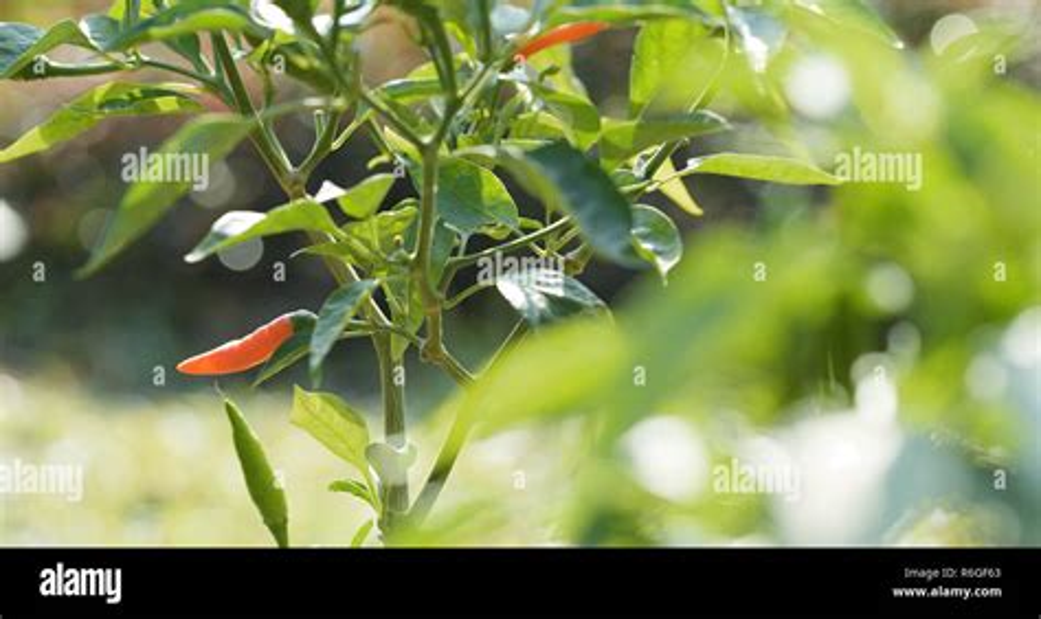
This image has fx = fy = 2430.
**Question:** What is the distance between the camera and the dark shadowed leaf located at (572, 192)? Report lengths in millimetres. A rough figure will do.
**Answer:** 676 millimeters.

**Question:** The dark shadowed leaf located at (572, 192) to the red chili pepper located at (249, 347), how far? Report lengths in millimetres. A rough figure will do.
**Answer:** 242 millimeters.

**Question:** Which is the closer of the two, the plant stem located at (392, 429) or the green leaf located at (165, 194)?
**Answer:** The green leaf.

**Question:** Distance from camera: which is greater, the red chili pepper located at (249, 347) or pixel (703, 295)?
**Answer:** The red chili pepper located at (249, 347).

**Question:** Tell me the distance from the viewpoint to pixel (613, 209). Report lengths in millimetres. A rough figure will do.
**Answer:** 670 millimeters.

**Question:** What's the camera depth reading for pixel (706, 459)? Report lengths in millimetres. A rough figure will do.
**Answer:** 546 millimeters.

